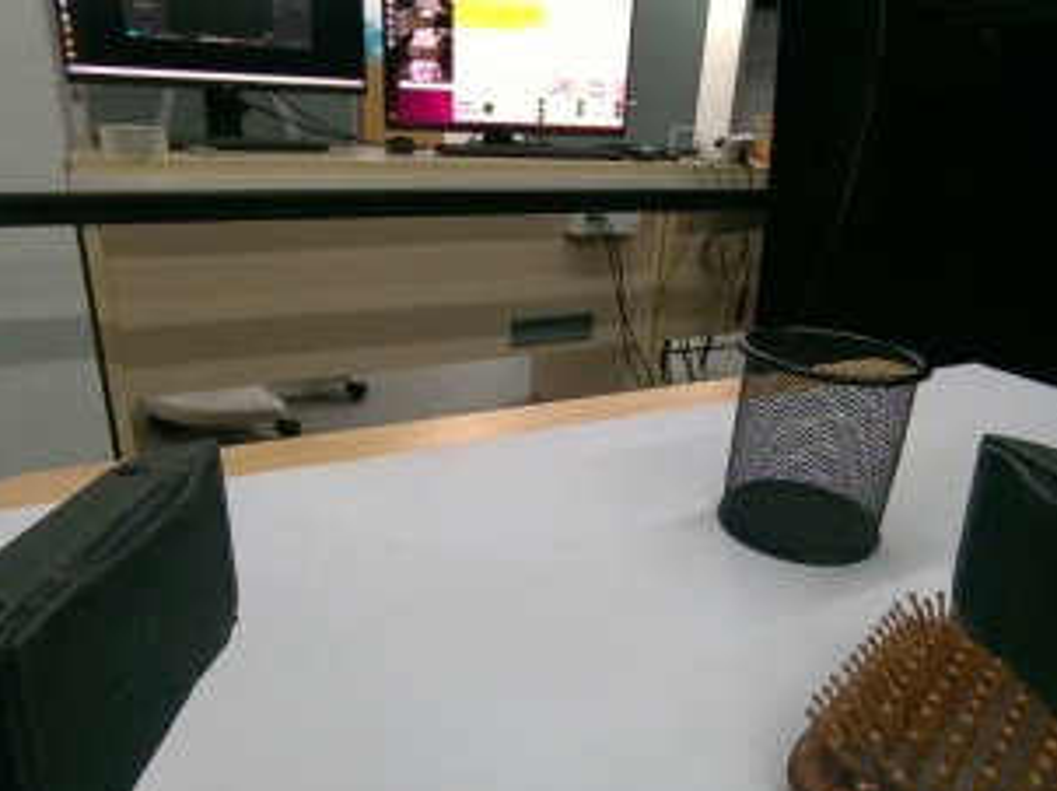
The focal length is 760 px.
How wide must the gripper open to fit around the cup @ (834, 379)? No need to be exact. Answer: About 8 centimeters.
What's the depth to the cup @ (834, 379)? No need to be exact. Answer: The cup @ (834, 379) sits about 34 centimeters away.
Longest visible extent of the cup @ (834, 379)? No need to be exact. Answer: around 12 centimeters
